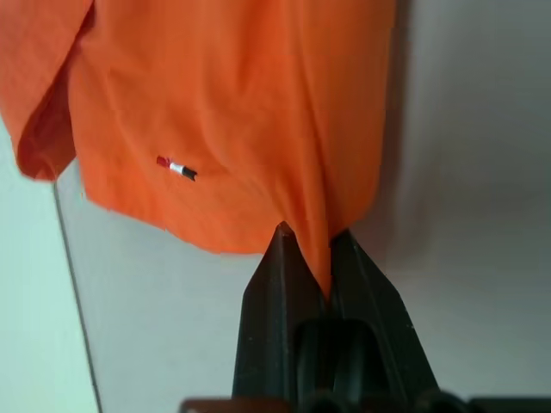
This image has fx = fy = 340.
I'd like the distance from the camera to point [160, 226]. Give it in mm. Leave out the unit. 181
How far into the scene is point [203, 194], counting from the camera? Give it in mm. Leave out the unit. 142
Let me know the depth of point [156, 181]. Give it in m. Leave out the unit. 0.163
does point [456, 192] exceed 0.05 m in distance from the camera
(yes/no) yes
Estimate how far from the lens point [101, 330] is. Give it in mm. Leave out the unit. 277
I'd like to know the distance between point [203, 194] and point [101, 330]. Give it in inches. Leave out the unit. 8.2
